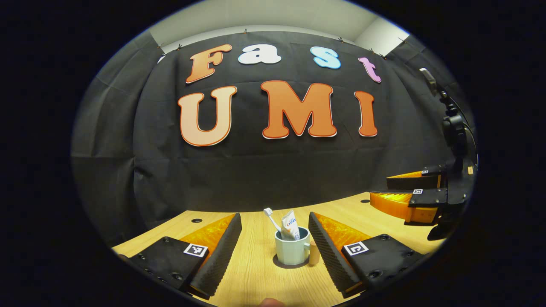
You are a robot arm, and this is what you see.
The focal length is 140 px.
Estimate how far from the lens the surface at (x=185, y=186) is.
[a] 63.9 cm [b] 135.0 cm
a
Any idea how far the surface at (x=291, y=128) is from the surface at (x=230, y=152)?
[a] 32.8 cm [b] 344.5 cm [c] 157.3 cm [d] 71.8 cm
a
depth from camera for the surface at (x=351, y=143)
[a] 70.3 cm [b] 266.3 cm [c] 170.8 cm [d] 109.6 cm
a
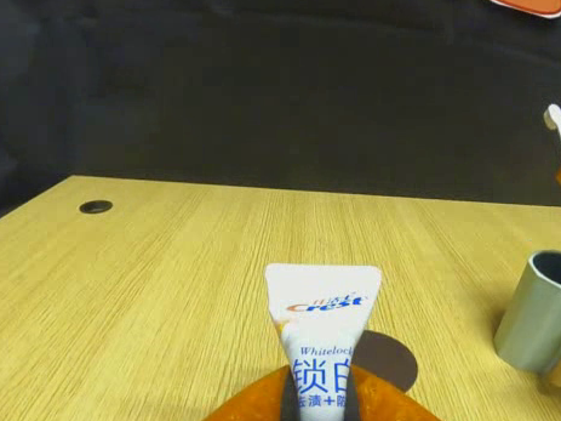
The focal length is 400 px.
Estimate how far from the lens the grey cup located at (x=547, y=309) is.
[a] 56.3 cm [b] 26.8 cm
b
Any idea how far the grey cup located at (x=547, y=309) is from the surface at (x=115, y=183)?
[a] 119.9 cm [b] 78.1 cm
b
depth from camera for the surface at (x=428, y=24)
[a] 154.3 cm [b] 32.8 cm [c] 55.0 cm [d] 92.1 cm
c
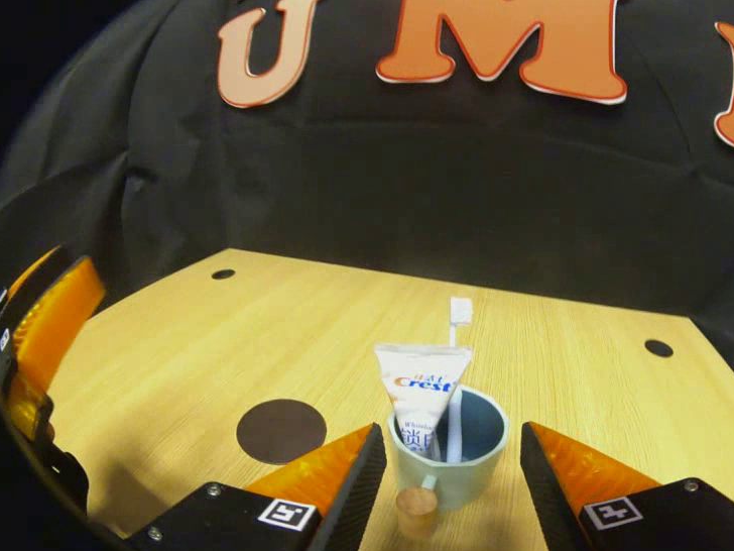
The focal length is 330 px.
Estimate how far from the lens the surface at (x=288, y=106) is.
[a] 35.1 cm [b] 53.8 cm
b
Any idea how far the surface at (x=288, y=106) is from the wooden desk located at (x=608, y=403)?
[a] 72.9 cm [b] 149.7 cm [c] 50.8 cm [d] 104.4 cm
a
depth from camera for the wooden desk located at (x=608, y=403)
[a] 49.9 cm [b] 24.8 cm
b
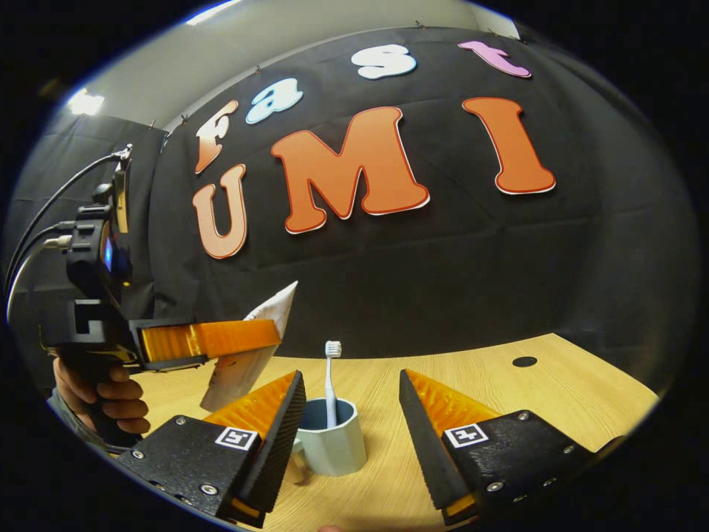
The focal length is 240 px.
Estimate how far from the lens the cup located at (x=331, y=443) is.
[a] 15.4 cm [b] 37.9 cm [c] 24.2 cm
a
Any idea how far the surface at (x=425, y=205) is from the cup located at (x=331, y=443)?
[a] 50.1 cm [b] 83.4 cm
a
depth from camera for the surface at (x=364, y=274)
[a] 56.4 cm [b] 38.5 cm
a
